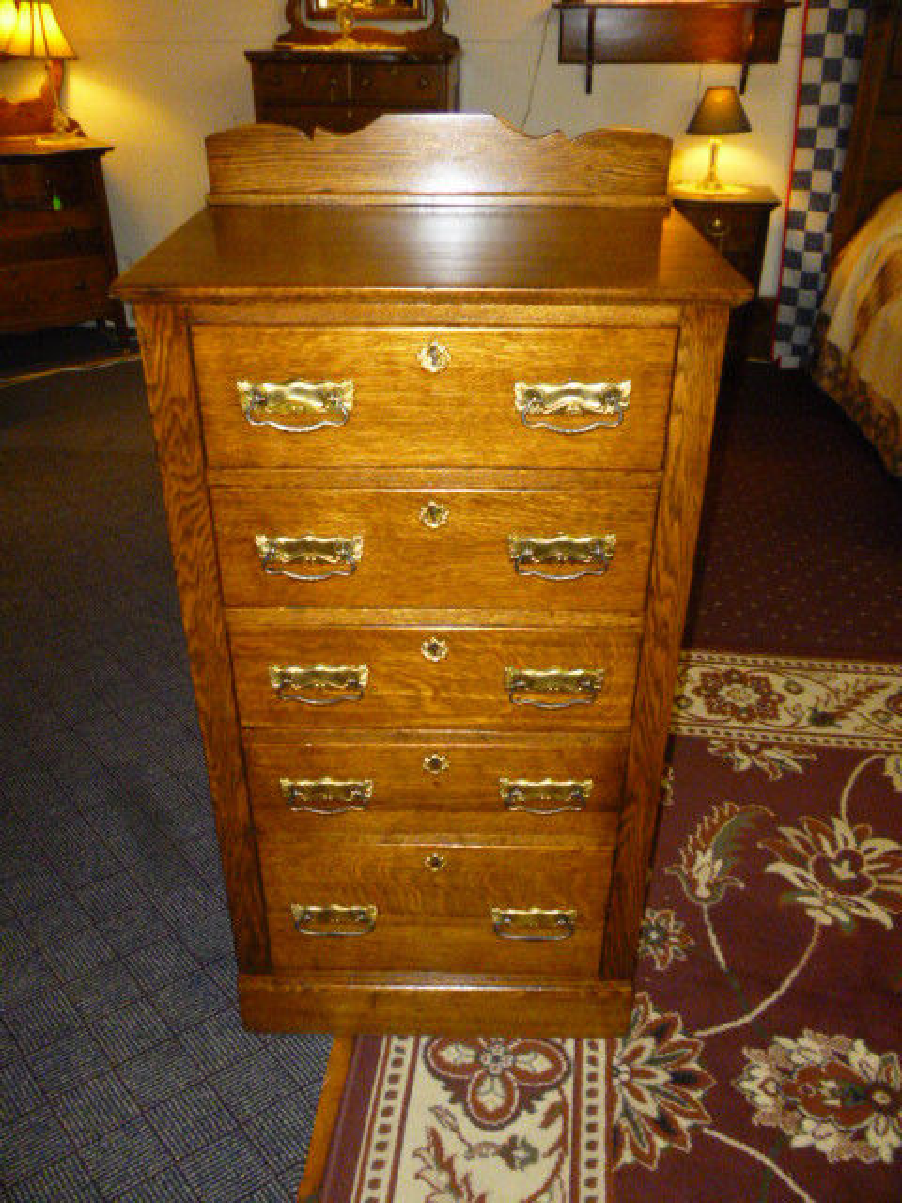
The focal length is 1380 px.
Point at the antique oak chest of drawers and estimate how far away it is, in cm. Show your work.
Pixel: (433, 551)
Edges: (433, 115), (433, 1025)
Size in the image = 1025 − 115 = 910 px
True size ≈ 136.9 cm
Depth = focal length × true size ÷ size in the image = 1380 × 136.9 ÷ 910 = 207.6 cm
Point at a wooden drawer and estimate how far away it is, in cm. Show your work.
Pixel: (438, 397)
Edges: (202, 397), (668, 397)
Size in the image = 668 − 202 = 466 px
True size ≈ 64.0 cm
Depth = focal length × true size ÷ size in the image = 1380 × 64.0 ÷ 466 = 189.5 cm
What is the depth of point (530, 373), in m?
1.887
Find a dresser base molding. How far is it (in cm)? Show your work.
Pixel: (431, 1004)
Edges: (239, 1000), (630, 1008)
Size in the image = √((630 − 239)² + (1008 − 1000)²) = 391 px
True size ≈ 68.8 cm
Depth = focal length × true size ÷ size in the image = 1380 × 68.8 ÷ 391 = 242.8 cm
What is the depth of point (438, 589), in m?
2.048
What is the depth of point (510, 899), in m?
2.341
